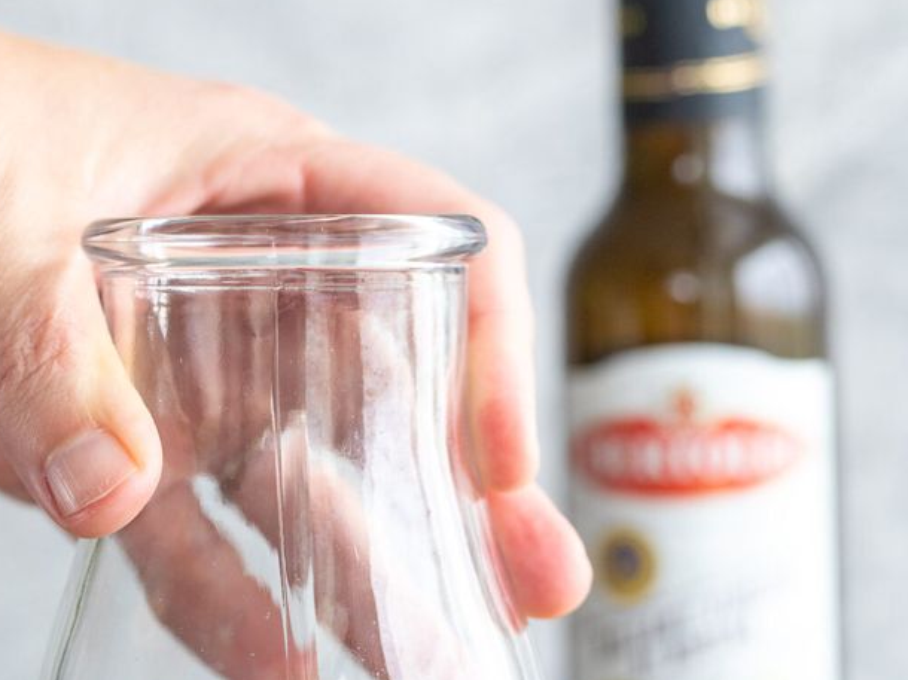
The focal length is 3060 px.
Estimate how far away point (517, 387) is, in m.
0.586
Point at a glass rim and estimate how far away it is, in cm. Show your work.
Pixel: (286, 240)
Edge pixels: (84, 243), (486, 237)
Apparent size = √((486 − 84)² + (243 − 237)²) = 402 px
Physical size ≈ 6.6 cm
Distance from the camera = focal length × physical size ÷ apparent size = 3060 × 6.6 ÷ 402 = 50.2 cm
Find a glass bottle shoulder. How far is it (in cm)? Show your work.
Pixel: (694, 277)
Edge pixels: (569, 277), (822, 280)
Apparent size = √((822 − 569)² + (280 − 277)²) = 253 px
Physical size ≈ 6.1 cm
Distance from the camera = focal length × physical size ÷ apparent size = 3060 × 6.1 ÷ 253 = 73.8 cm
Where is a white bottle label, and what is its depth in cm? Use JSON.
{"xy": [704, 625], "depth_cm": 73.2}
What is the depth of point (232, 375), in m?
0.505
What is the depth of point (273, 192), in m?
0.606
